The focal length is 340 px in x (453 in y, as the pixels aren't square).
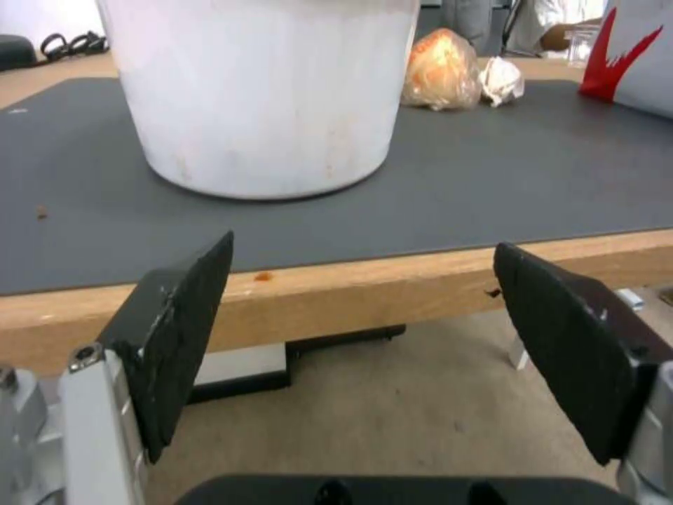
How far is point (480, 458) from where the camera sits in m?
0.970

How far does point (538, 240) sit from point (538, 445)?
1.046m

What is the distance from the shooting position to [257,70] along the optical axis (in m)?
0.167

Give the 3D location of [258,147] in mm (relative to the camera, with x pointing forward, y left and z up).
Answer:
(187, 42, 43)

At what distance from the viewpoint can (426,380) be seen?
1145 millimetres

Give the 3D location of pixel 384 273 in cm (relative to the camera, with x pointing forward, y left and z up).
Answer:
(16.8, -2.4, -0.8)

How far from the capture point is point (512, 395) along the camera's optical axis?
1.124 m

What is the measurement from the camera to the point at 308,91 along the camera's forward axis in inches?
7.00

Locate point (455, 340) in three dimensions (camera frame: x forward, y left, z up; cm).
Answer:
(128.4, -45.0, -25.0)

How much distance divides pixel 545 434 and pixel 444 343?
37.2cm

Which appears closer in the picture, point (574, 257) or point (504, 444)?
point (574, 257)

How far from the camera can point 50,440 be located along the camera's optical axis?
7.2 centimetres

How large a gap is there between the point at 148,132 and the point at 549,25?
7.258 feet

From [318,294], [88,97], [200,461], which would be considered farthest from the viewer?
[200,461]

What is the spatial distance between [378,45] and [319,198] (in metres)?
0.074

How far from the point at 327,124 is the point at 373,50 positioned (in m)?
0.039

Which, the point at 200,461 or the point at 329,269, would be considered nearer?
the point at 329,269

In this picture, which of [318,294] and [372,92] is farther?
[372,92]

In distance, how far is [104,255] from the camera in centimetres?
16.6

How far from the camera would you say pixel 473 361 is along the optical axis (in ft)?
3.987

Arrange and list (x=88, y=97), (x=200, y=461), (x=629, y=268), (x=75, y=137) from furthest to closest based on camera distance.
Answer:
1. (x=200, y=461)
2. (x=88, y=97)
3. (x=75, y=137)
4. (x=629, y=268)

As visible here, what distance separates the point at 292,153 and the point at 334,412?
0.947 meters

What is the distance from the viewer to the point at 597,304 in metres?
0.087
